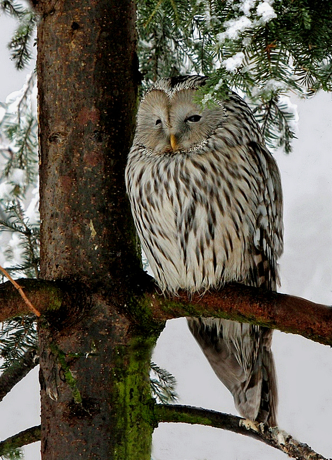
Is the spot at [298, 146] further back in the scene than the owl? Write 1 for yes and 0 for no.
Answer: 1
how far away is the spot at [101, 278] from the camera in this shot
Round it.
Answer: 138cm.
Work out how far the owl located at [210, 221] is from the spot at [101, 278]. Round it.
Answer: 19cm.
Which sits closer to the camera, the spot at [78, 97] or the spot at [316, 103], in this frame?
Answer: The spot at [78, 97].
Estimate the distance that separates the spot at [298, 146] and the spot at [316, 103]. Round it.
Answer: 11cm.
